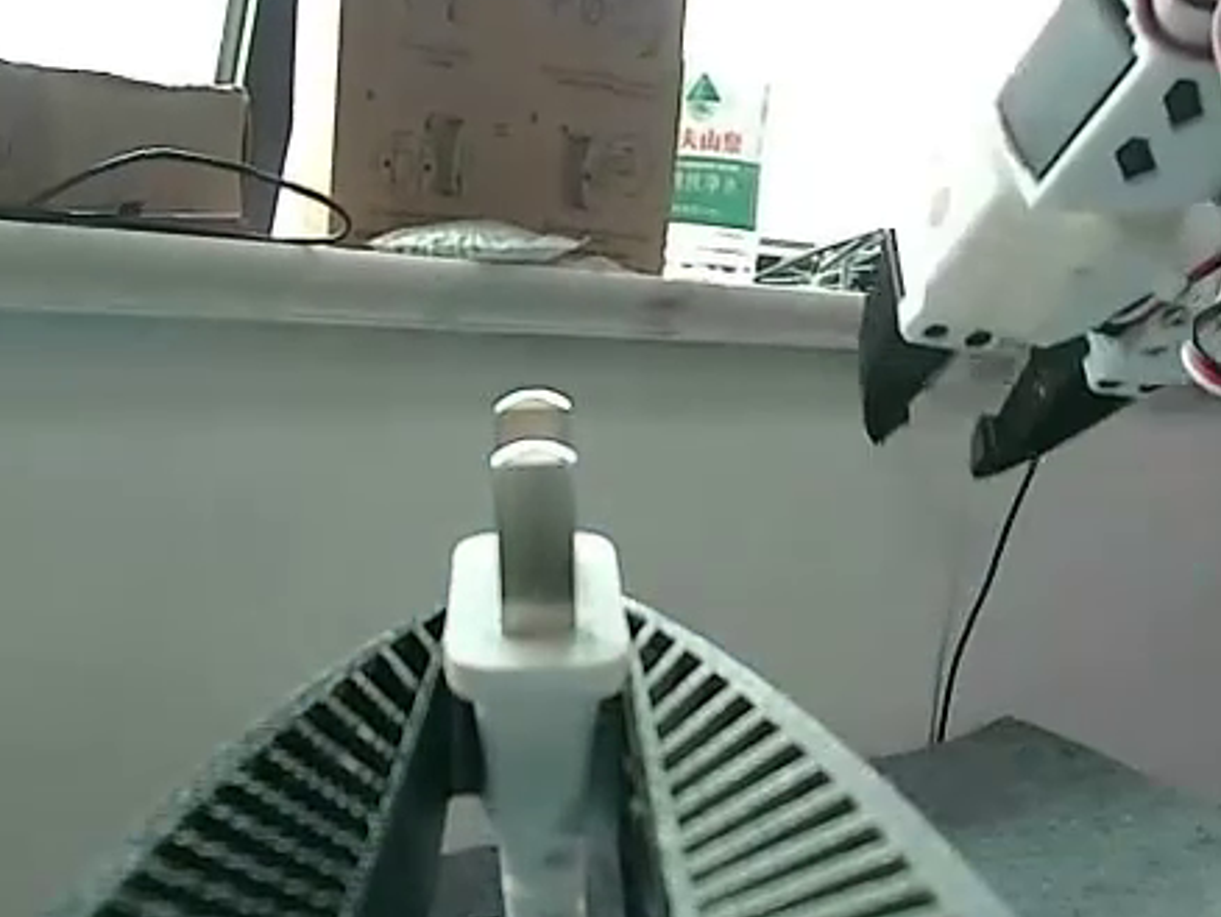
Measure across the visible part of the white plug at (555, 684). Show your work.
Physical size ≈ 1.6 cm
Edges: (450, 684), (623, 684)
Size in pixels = 623 - 450 = 173 px
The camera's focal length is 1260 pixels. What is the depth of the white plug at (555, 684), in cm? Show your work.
Distance from the camera = focal length × physical size / size in pixels = 1260 × 1.6 / 173 = 11.7 cm
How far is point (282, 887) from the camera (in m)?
0.089
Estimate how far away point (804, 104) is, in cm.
87.0
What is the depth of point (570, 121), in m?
0.560
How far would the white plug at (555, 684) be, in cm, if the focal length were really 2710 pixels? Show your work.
Distance from the camera = focal length × physical size / size in pixels = 2710 × 1.6 / 173 = 25.1 cm
